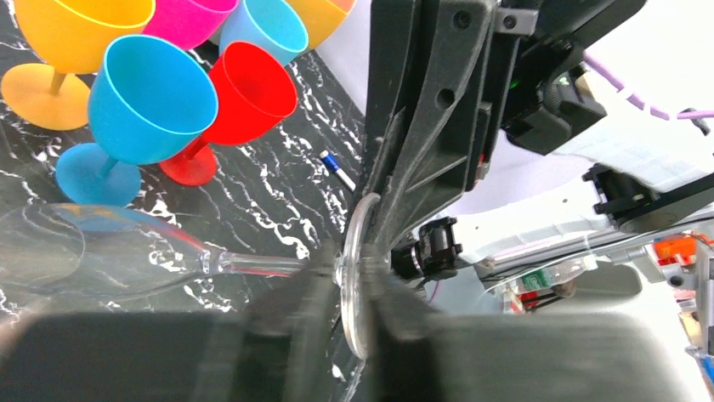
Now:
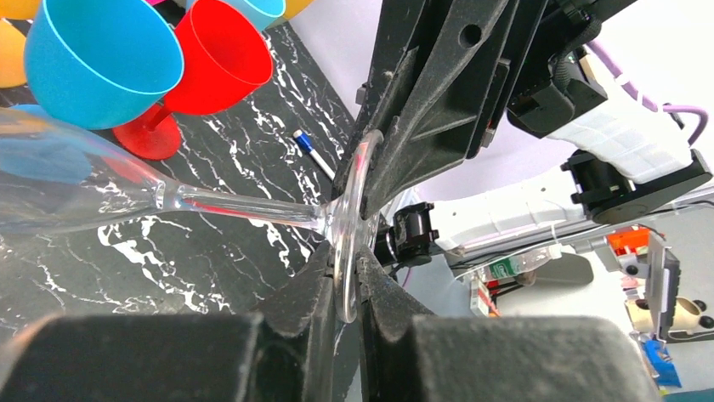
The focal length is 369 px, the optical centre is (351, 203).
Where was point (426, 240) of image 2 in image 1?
[450, 255]
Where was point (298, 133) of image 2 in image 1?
[325, 154]
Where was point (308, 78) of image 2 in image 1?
[333, 100]
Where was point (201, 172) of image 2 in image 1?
[234, 195]
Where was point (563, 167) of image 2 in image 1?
[584, 178]
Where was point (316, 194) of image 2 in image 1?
[343, 211]
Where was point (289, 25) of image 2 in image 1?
[314, 52]
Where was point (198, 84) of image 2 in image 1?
[230, 119]
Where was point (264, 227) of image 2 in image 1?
[293, 245]
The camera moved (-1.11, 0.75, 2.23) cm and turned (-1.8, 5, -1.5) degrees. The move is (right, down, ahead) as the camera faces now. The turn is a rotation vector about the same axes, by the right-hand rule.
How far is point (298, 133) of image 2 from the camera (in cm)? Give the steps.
Same point in image 1: (325, 154)
Lens distortion: small
Without the rotation = (325, 154) rotated by (1.8, -5, 1.5) degrees = (294, 140)
Parallax in y = 140 - 133 = 7 px, too small to triangulate
Estimated depth ≈ 60.1 cm
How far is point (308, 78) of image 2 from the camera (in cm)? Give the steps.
Same point in image 1: (333, 100)
Lens distortion: small
Without the rotation = (333, 100) rotated by (1.8, -5, 1.5) degrees = (303, 86)
Parallax in y = 86 - 78 = 8 px, too small to triangulate
Estimated depth ≈ 69.6 cm
